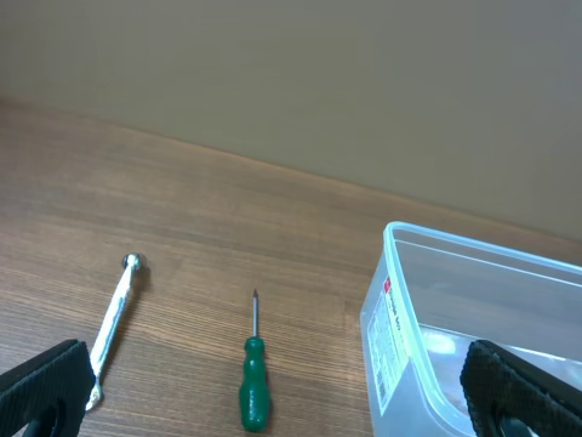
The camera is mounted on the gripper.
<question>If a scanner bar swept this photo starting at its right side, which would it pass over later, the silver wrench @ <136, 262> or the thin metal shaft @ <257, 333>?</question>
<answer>the silver wrench</answer>
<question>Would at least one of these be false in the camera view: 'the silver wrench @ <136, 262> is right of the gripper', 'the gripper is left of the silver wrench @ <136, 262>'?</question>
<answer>yes</answer>
